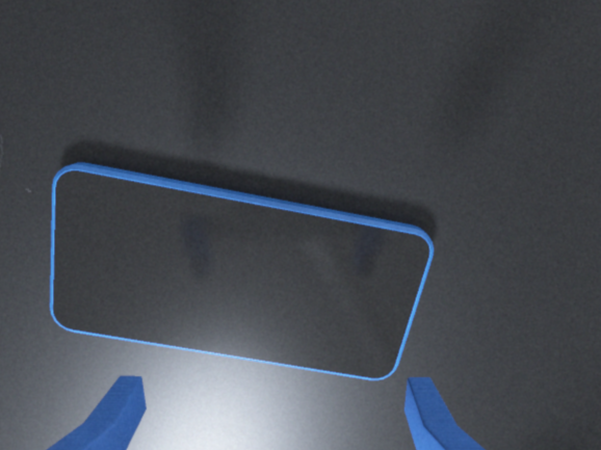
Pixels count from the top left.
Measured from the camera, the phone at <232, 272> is 7.3 inches away.
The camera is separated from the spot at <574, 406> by 8.7 inches.
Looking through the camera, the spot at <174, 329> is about 7.7 inches away.
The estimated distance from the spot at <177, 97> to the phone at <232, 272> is 3.0 inches.
